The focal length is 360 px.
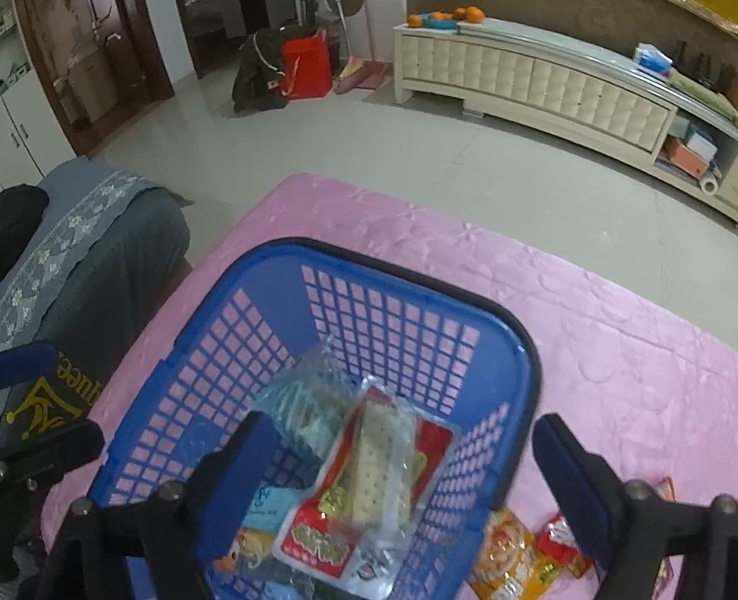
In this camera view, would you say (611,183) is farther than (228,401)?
Yes

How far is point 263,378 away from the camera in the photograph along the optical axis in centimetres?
25.0

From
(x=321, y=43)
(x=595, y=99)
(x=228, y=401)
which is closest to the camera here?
(x=228, y=401)

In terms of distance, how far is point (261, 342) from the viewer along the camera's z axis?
0.782 ft

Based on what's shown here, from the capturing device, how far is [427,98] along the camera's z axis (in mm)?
1480

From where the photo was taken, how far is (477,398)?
20.2 centimetres

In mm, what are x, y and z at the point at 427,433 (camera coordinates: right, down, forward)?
(41, 96, 243)

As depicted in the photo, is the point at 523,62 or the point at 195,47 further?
the point at 195,47

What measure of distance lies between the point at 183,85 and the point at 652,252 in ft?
10.190

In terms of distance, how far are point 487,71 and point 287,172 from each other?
0.867 meters

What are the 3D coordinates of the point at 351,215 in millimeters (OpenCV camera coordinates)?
(-21, -97, 406)

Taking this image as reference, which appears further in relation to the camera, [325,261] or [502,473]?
[325,261]

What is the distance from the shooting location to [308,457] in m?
0.230

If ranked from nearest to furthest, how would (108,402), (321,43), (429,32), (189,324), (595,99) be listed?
(189,324), (108,402), (595,99), (429,32), (321,43)

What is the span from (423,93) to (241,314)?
5.506ft

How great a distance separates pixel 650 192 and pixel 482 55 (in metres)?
0.844

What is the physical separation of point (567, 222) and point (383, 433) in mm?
1019

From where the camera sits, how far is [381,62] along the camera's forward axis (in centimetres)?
165.3

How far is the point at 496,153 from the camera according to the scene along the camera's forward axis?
1.188 metres

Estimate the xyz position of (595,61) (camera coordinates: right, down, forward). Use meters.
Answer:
(0.765, -0.862, 0.863)

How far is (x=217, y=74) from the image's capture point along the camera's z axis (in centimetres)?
224.1

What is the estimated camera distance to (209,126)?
1.616m

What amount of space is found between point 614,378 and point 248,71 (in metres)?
1.827
